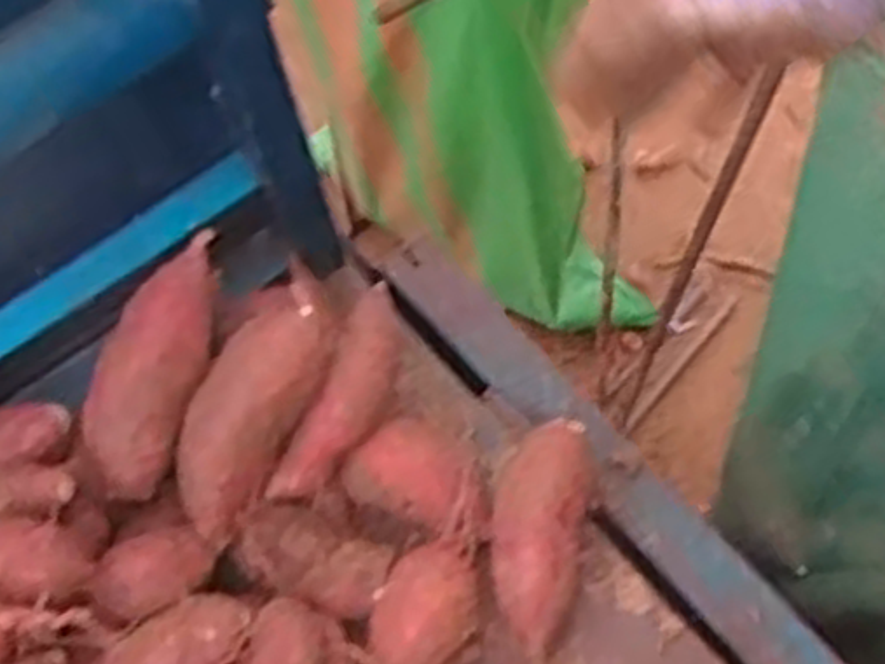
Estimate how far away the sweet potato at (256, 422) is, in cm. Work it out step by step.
Opposite edges: (317, 282), (187, 516)
Real size ≈ 12.9 cm
Apparent size = sqrt((317 - 187)^2 + (516 - 282)^2) = 268 px
Focal length ≈ 1290 px
Depth = focal length * real size / apparent size = 1290 * 12.9 / 268 = 62.1 cm
